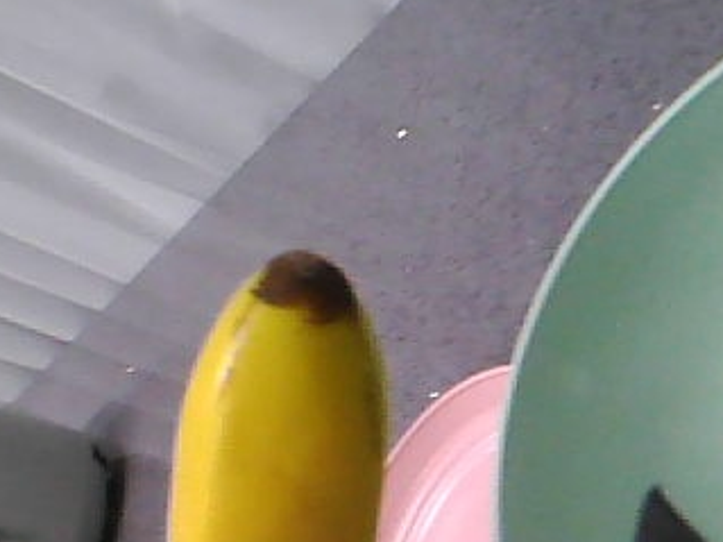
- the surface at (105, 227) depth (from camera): 112 cm
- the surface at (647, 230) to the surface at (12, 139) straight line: 80 cm
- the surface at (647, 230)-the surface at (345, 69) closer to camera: the surface at (647, 230)
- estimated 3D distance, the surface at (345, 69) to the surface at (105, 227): 37 cm
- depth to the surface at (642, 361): 34 cm
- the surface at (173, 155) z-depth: 100 cm
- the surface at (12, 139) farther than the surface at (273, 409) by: 85 cm
